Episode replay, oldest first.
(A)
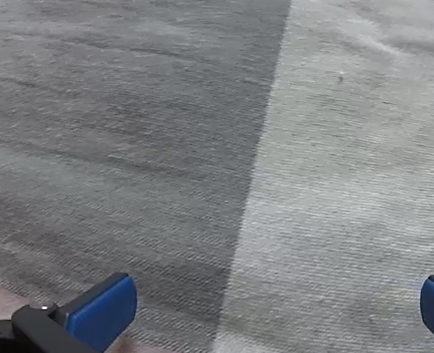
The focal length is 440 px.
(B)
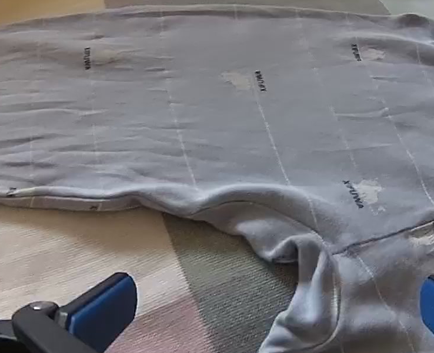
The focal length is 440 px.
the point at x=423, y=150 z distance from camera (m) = 0.263
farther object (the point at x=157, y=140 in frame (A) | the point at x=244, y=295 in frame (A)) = point at x=157, y=140 in frame (A)
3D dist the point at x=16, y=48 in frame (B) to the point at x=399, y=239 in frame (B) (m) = 0.297
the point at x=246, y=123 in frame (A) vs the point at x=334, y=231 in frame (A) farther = point at x=246, y=123 in frame (A)
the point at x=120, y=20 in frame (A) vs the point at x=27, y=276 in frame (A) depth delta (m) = 0.070
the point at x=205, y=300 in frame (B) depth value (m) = 0.204
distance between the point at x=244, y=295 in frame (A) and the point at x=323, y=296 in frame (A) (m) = 0.031
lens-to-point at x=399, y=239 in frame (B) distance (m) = 0.216
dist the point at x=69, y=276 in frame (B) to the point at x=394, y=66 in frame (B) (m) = 0.272
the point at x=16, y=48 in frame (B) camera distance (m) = 0.303
